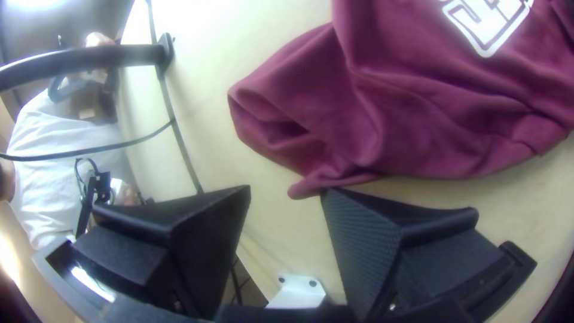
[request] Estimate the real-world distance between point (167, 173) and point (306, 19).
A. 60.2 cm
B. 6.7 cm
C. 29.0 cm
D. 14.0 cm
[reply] C
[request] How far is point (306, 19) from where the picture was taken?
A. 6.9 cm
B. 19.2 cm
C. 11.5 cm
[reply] C
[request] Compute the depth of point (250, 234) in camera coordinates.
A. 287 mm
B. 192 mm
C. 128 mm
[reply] B
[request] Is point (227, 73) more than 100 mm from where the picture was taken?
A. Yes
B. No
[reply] A
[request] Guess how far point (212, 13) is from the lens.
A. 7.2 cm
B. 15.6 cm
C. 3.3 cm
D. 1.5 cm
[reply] B
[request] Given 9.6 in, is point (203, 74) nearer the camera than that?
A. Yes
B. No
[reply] A
